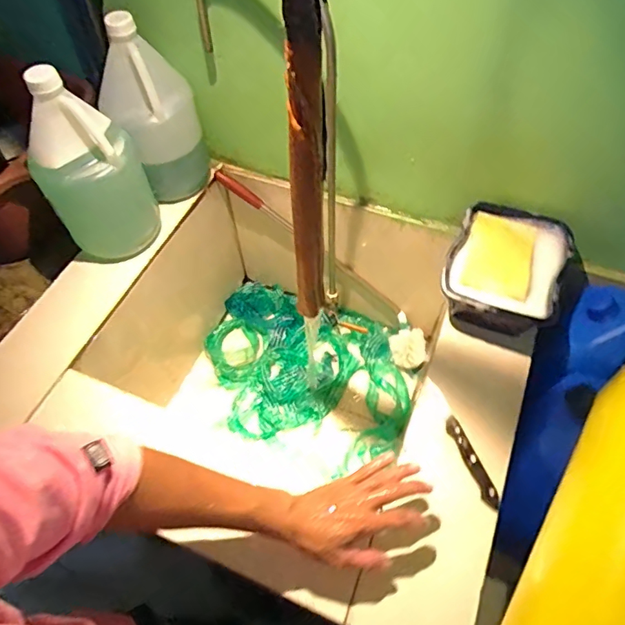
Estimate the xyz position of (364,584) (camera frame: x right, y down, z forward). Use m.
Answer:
(0.060, 0.315, 0.559)

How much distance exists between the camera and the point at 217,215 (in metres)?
1.02

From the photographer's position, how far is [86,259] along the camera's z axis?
835 mm

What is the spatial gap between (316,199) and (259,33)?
39.0 centimetres

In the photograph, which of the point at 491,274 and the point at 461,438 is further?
the point at 491,274

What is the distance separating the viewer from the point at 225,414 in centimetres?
110.5

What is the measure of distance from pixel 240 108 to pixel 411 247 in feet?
1.90

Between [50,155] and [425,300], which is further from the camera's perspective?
[425,300]

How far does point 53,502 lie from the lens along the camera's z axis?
1.118ft

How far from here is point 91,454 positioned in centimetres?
40.4

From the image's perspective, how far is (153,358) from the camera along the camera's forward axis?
1129 mm

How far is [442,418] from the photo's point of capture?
2.153 ft

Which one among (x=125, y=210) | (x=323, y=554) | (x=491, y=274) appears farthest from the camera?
(x=125, y=210)

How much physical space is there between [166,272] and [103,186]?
1.055 feet

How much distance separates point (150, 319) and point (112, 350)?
0.351 ft

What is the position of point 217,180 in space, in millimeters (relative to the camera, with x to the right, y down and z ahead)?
(-194, -270, 984)

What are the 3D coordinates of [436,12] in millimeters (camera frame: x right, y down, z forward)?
(166, -400, 643)

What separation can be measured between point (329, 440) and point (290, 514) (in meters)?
0.53

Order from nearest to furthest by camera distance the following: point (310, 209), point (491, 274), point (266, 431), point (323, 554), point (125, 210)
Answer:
point (323, 554) < point (310, 209) < point (491, 274) < point (125, 210) < point (266, 431)

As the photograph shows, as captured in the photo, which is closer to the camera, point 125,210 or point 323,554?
point 323,554

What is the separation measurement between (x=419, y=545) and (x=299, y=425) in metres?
0.49

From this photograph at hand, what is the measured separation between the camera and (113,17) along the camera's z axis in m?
0.71

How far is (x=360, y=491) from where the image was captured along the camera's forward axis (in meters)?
0.55
